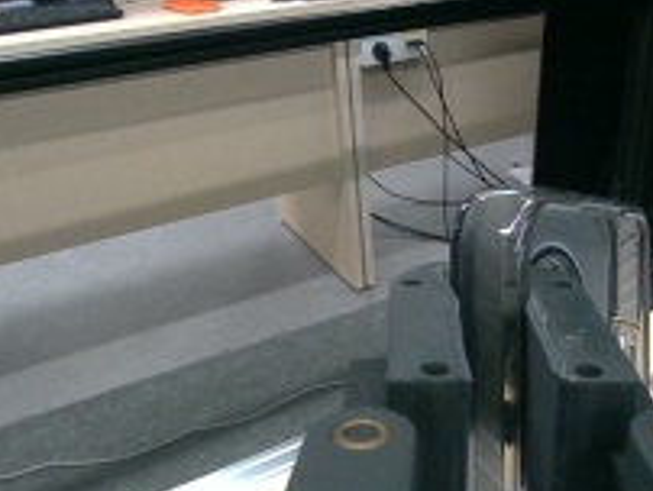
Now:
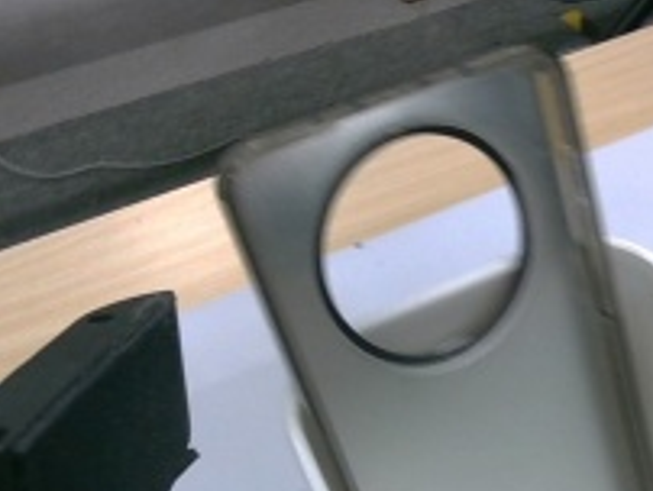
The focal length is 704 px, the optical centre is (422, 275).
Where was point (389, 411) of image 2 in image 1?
out of view
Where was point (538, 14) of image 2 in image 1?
hidden
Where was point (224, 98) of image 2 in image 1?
[182, 389]
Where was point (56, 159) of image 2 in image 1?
[10, 459]
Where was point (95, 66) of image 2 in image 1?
[61, 363]
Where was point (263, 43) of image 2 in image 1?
[223, 335]
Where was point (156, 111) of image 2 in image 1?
[115, 405]
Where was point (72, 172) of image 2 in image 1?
[25, 472]
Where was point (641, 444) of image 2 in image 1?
out of view
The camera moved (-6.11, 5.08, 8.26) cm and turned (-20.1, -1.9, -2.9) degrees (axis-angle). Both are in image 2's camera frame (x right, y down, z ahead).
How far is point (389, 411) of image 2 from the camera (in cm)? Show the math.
Match in image 1: out of view, so can't triangulate
Depth by eye ≈ 15.6 cm
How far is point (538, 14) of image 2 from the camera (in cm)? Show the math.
Match in image 1: hidden, so can't triangulate
Depth by eye ≈ 168.2 cm
